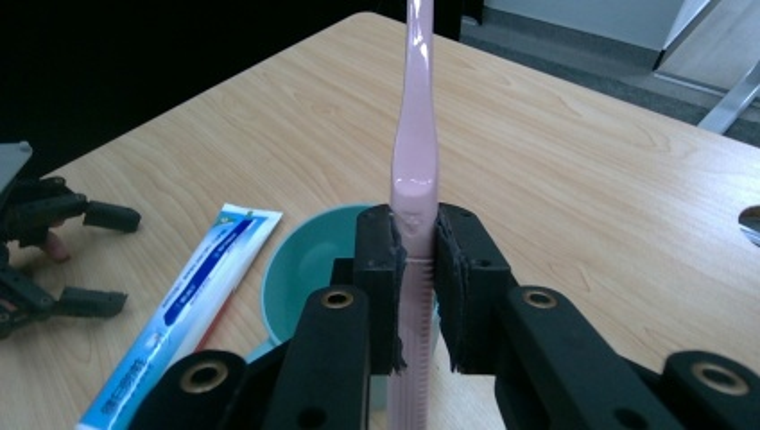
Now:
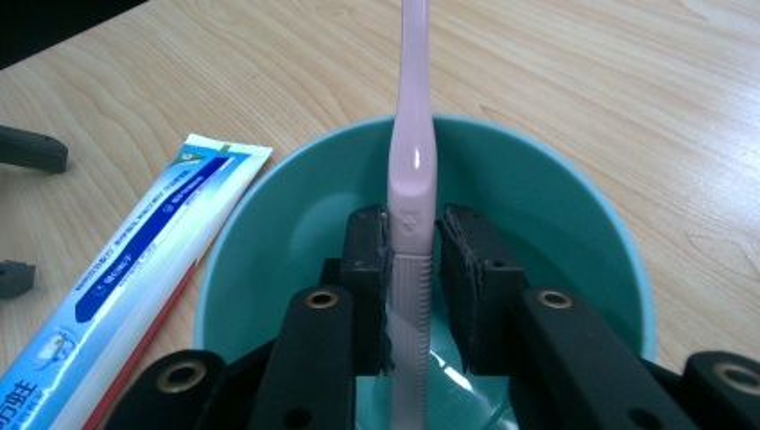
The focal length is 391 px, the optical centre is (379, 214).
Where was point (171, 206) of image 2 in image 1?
[217, 254]
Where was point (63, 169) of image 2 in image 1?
[135, 229]
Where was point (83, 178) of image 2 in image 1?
[149, 236]
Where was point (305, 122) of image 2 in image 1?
[305, 194]
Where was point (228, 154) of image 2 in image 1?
[252, 218]
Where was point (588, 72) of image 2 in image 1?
[499, 154]
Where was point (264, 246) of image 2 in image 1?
[286, 271]
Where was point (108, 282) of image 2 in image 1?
[182, 301]
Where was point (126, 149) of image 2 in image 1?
[178, 214]
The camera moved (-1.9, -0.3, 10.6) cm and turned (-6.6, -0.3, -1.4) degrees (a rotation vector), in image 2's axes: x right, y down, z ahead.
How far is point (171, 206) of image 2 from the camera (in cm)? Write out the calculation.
In image 1: (217, 254)
Lens distortion: small
Corrected for the turn = (217, 254) rotated by (6.6, 0.3, 1.4) degrees = (220, 205)
Shift in x = 220 - 171 = 49 px
Pixels from centre = 220 - 379 = -159 px
Depth = (focal length * move right - pixels from centre * move ahead) / shift = (391 * (-1.9) - (-159) * 10.6) / 49 = (-742.9 - (-1685.4)) / 49 = 942.5 / 49 = 19.2 cm
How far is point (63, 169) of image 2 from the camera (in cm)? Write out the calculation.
In image 1: (135, 229)
Lens distortion: small
Corrected for the turn = (135, 229) rotated by (6.6, 0.3, 1.4) degrees = (137, 178)
Shift in x = 137 - 63 = 74 px
Pixels from centre = 137 - 379 = -242 px
Depth = (focal length * move right - pixels from centre * move ahead) / shift = (391 * (-1.9) - (-242) * 10.6) / 74 = (-742.9 - (-2565.2)) / 74 = 1822.3 / 74 = 24.6 cm
